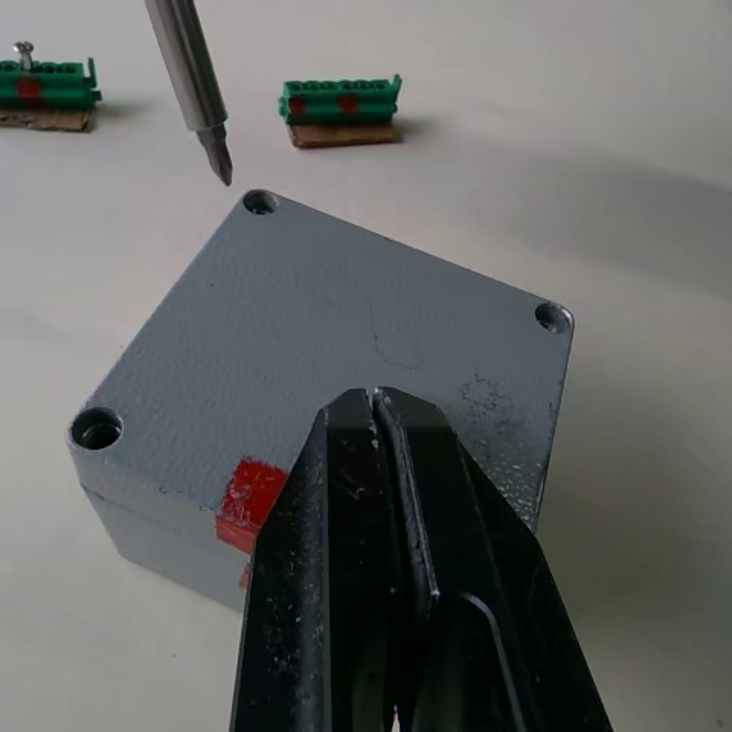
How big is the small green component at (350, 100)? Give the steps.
Physical size ≈ 4.8 cm
Edge pixels: (279, 105), (396, 98)
Size in the image = √((396 − 279)² + (105 − 98)²) = 117 px
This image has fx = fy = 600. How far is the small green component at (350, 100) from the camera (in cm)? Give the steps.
Distance from the camera = focal length × physical size ÷ size in the image = 600 × 4.8 ÷ 117 = 24.6 cm
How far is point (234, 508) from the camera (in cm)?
9.6
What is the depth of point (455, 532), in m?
0.062
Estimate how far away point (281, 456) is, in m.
0.102
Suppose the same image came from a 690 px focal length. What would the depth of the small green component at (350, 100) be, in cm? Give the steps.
Distance from the camera = focal length × physical size ÷ size in the image = 690 × 4.8 ÷ 117 = 28.3 cm
